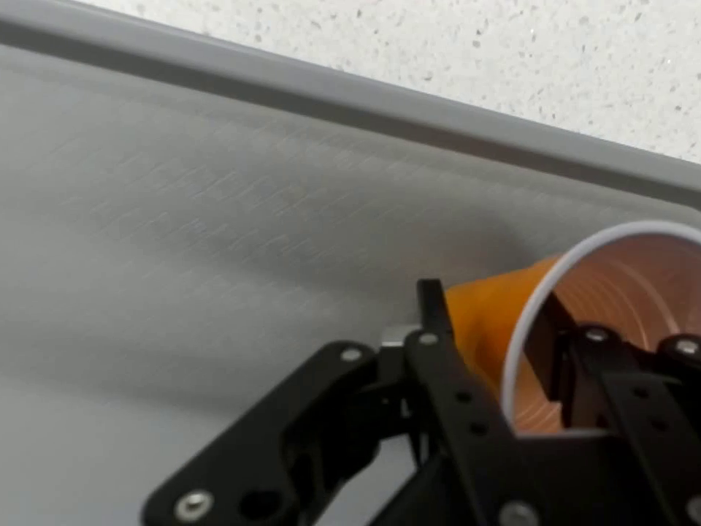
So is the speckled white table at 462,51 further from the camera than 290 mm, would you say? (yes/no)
no
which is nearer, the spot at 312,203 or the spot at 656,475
the spot at 656,475
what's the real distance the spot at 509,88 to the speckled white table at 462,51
roughly 26 mm
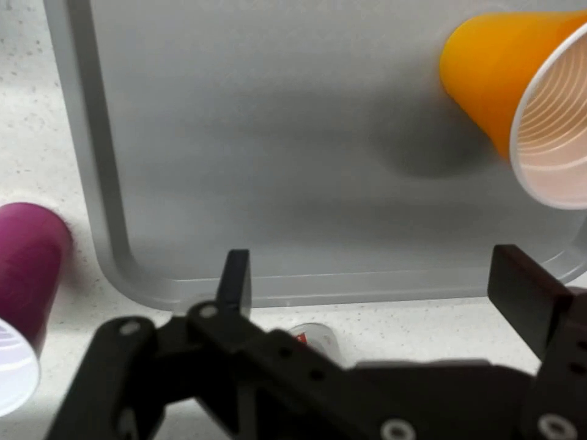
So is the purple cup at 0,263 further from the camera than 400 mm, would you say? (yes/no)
no
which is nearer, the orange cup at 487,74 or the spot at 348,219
the orange cup at 487,74
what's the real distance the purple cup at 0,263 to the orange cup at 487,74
roughly 280 mm
